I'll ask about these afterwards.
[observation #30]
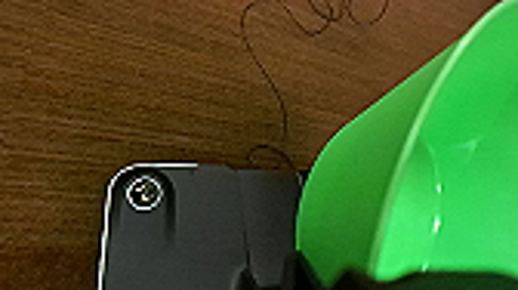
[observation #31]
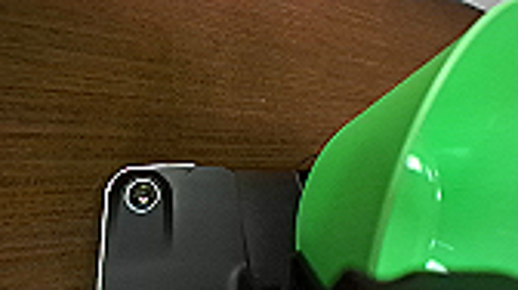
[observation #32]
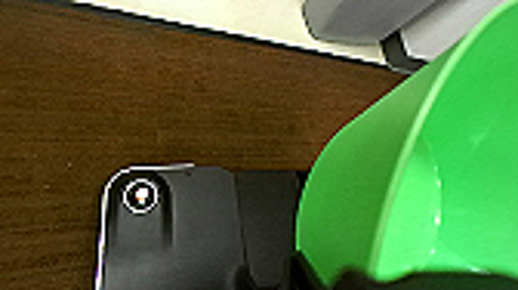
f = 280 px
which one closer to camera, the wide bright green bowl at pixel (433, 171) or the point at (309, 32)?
The wide bright green bowl at pixel (433, 171)
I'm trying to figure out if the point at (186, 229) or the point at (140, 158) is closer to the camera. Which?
The point at (186, 229)
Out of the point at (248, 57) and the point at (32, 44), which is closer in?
The point at (32, 44)
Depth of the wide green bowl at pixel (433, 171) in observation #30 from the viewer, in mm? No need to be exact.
Around 181 mm
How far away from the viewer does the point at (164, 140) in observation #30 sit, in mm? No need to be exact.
Around 825 mm
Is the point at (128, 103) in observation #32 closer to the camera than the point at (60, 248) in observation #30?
No
